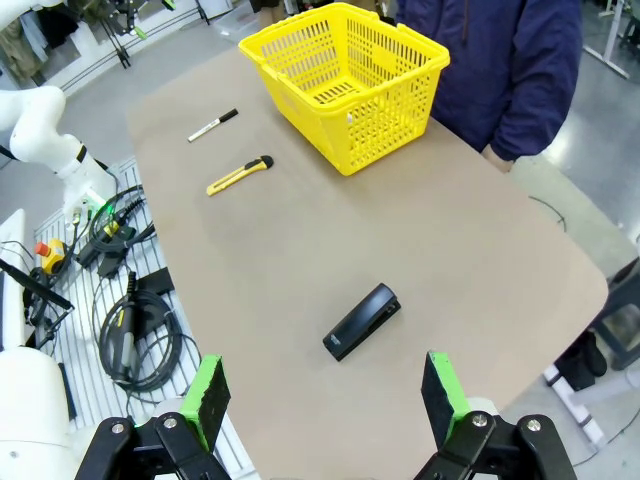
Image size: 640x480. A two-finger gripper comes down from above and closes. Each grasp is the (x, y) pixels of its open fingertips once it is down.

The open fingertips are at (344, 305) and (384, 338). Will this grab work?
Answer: Yes

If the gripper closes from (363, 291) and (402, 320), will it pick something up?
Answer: Yes

